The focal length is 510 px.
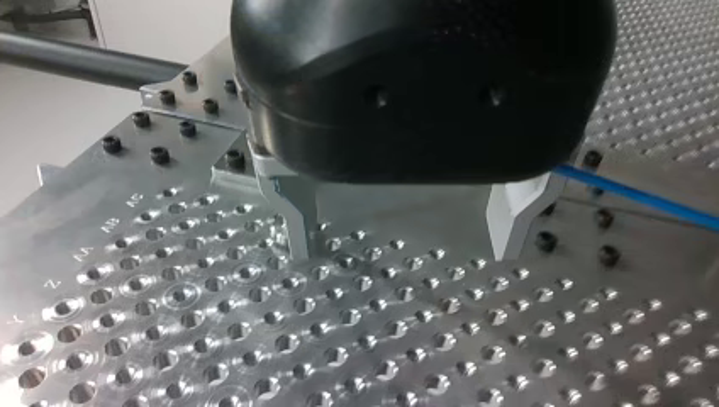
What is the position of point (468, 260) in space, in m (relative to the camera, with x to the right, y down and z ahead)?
(0.050, 0.022, 0.247)

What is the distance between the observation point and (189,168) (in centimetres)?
28.4

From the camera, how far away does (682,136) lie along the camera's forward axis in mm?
360

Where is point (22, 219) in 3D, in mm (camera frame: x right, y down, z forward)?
(-161, 2, 244)

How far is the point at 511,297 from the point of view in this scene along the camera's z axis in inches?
9.14

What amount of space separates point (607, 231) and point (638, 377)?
90 mm

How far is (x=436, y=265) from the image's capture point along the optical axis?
0.797 feet

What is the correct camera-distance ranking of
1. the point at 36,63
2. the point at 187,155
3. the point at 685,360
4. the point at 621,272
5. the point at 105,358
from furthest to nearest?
the point at 36,63 > the point at 187,155 > the point at 621,272 > the point at 685,360 > the point at 105,358

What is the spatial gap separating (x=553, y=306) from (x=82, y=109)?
5.642ft

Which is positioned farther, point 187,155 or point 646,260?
point 187,155

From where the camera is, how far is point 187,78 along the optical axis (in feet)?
1.161

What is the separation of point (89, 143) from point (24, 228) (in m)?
1.404

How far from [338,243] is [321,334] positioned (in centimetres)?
5.4

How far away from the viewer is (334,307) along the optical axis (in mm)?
220

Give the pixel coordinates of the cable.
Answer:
(636,195)

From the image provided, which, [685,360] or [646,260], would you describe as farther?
[646,260]

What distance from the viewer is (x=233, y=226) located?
0.252 m

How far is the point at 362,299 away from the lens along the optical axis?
0.735ft
